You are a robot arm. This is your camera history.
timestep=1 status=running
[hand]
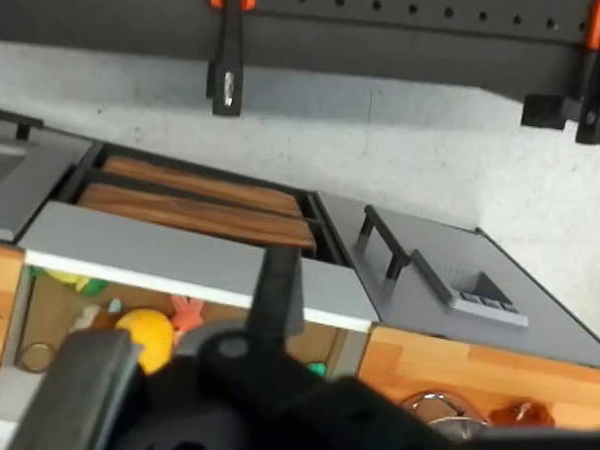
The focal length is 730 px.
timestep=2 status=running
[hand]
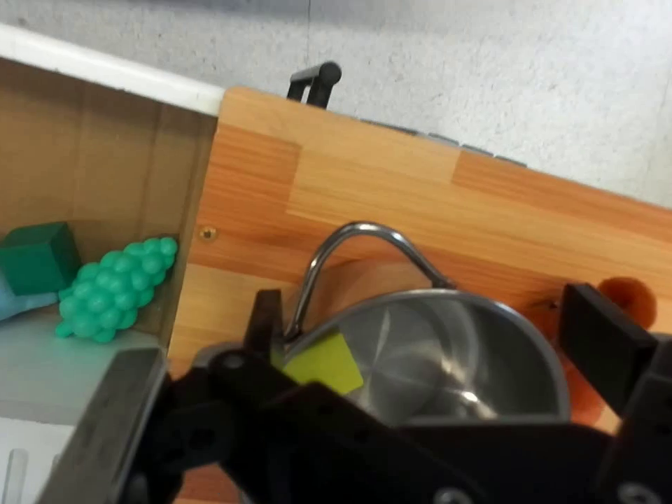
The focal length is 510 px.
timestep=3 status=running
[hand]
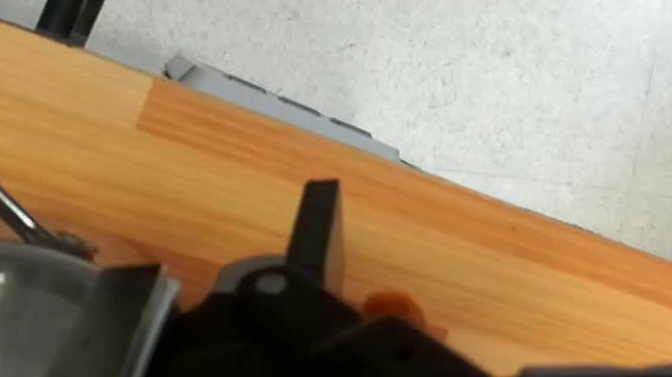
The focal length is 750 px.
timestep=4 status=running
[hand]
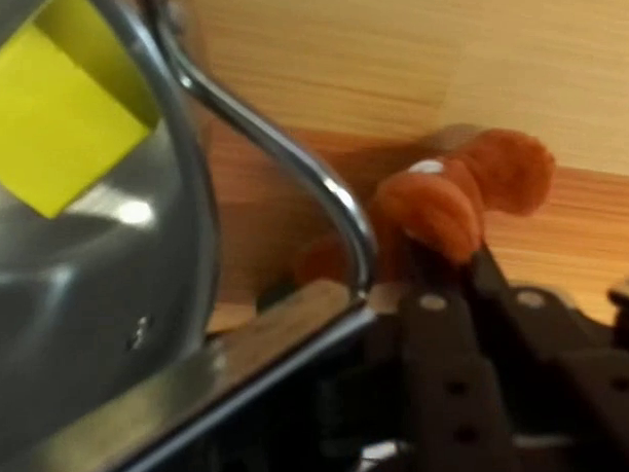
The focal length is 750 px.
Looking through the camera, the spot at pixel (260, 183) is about 201mm away.
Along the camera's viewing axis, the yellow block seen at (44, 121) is 158mm out.
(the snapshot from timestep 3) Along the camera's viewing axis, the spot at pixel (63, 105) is 217mm out.
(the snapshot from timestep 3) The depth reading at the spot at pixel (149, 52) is 794mm.
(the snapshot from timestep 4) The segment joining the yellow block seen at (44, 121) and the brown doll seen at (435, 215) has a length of 84mm.
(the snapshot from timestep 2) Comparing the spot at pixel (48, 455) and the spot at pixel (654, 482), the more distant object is the spot at pixel (48, 455).
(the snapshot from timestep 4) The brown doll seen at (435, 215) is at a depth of 153mm.
